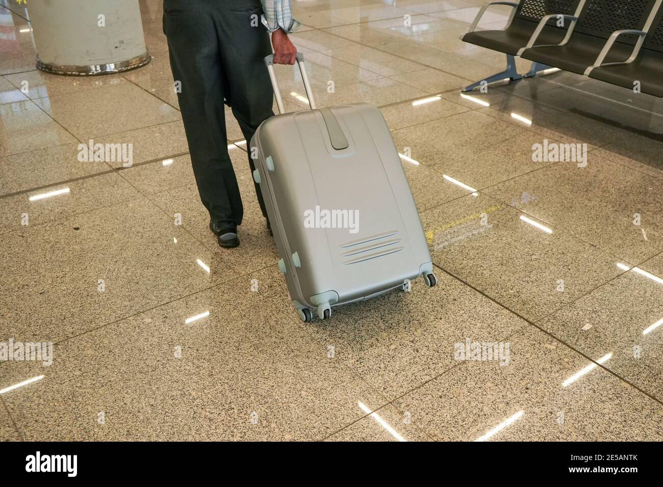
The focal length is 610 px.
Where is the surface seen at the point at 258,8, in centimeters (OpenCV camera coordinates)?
(-31, -100, 260)

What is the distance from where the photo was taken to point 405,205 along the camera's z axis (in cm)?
238

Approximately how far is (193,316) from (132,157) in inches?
71.2

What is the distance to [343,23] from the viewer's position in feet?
25.2

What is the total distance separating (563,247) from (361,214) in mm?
1287

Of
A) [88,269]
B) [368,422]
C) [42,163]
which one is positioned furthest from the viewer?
[42,163]

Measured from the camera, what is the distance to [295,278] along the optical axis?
234 cm

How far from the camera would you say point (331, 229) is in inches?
88.3

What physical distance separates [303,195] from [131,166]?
6.59 feet

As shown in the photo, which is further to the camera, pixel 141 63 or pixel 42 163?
pixel 141 63

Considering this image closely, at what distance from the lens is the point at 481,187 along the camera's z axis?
3627 millimetres

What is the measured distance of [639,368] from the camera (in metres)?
2.28

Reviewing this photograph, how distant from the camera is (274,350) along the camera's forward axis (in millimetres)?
2352

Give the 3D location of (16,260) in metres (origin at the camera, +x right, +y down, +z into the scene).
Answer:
(-1.49, 0.08, 2.88)

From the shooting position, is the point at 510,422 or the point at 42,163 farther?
the point at 42,163

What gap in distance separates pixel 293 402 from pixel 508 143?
2.81 meters

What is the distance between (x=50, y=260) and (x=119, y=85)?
292 centimetres

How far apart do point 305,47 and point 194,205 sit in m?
3.75

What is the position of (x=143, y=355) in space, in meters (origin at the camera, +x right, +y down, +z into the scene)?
(-0.71, 0.42, 2.31)

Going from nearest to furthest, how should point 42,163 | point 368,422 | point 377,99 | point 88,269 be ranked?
point 368,422 → point 88,269 → point 42,163 → point 377,99

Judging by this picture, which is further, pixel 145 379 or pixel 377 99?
pixel 377 99

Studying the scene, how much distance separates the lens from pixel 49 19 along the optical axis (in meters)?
5.27

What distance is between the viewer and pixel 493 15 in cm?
833
